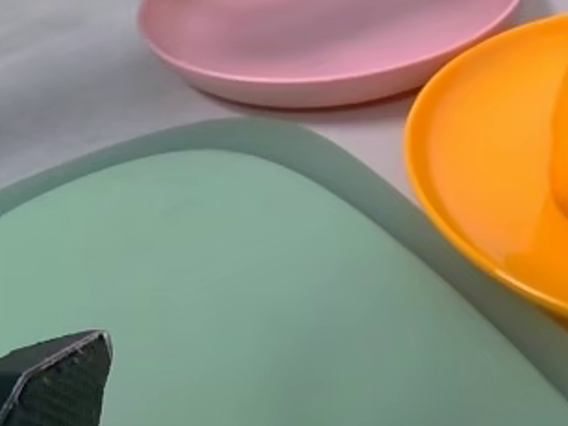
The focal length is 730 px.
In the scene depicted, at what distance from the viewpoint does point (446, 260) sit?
244mm

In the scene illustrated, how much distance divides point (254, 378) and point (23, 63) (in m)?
0.266

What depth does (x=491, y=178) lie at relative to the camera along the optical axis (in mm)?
265

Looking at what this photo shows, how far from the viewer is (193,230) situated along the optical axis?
276 mm

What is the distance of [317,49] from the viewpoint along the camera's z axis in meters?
0.368

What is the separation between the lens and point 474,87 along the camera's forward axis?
0.303 m

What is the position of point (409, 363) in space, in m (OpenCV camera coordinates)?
(0.038, 0.045, 0.215)

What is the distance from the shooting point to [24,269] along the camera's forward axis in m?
0.270

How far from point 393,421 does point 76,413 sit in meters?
0.131

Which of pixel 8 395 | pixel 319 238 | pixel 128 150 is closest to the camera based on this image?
pixel 8 395

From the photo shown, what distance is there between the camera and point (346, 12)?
39.2 cm

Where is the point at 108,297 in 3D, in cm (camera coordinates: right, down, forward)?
(-6.1, 3.0, 25.4)

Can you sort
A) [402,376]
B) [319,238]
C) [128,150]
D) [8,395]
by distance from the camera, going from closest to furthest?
[8,395]
[402,376]
[319,238]
[128,150]

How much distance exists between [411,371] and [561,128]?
0.087 m

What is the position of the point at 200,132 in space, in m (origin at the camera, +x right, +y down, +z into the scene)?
(-0.036, -0.034, 0.326)

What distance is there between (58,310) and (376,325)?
110mm

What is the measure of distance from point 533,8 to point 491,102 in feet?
0.332

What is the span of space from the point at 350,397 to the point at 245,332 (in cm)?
4.4

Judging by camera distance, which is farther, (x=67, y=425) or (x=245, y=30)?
(x=245, y=30)

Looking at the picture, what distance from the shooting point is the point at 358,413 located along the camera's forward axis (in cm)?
20.3

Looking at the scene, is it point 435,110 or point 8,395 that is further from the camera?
point 435,110

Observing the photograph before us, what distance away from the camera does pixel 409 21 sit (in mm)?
373

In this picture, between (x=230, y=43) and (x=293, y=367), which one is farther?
(x=230, y=43)
